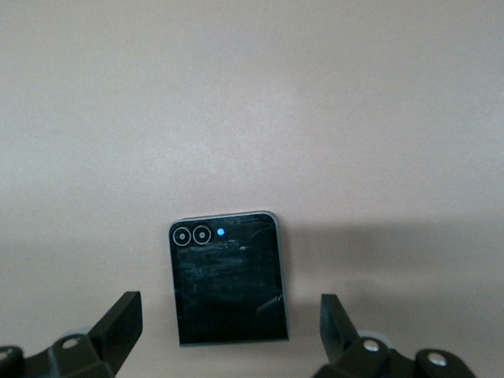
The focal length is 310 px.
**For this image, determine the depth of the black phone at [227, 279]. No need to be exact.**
198 millimetres

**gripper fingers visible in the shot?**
Yes, both are visible.

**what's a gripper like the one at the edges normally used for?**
It's used to grasp, hold and move objects.

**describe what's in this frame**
A dark, glossy phone-like device with two round camera lenses lies on a plain light surface, with black gripper fingers at the bottom left and right.

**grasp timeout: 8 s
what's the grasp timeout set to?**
8 s

